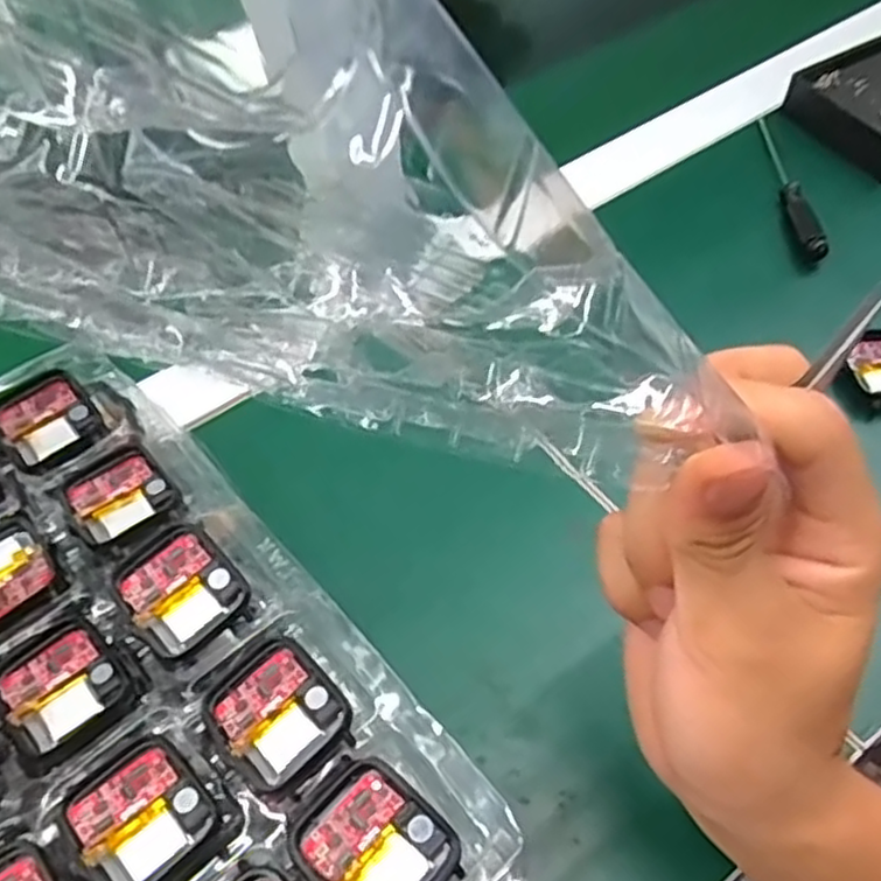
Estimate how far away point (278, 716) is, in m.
0.247
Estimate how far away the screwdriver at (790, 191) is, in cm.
46.7
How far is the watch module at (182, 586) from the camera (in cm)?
27.7
